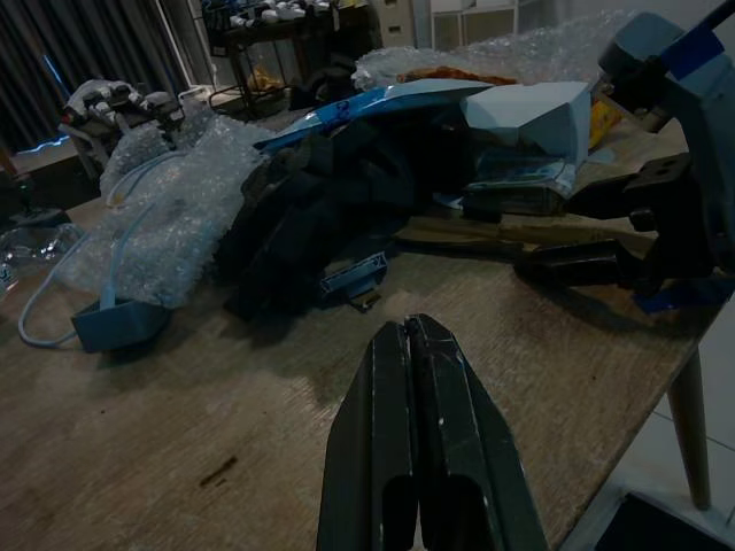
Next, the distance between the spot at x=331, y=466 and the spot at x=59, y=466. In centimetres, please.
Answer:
22.6 centimetres
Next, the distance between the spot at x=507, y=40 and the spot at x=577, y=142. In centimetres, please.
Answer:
18.3 centimetres
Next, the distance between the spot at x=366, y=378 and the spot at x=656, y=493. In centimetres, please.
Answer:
98.1 centimetres
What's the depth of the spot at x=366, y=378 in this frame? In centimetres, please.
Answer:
8.6 centimetres
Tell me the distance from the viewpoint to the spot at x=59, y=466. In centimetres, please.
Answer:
23.1 centimetres
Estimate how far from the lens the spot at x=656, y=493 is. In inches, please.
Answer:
33.1 inches
